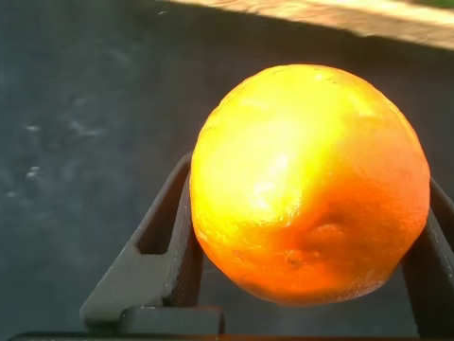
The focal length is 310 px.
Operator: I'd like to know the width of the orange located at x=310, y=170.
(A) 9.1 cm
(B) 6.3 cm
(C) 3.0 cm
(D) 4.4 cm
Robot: B
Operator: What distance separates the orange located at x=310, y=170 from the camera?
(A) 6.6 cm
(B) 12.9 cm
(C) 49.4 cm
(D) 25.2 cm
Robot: A
